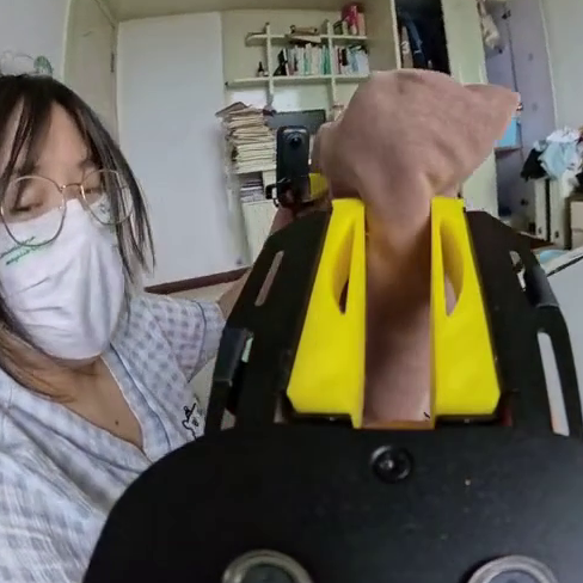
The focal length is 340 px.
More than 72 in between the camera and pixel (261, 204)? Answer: Yep
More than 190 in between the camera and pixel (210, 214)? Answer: Nope
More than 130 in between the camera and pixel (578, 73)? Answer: Nope
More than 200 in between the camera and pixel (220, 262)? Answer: Nope
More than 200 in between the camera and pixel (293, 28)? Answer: Nope
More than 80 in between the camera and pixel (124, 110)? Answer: Yep
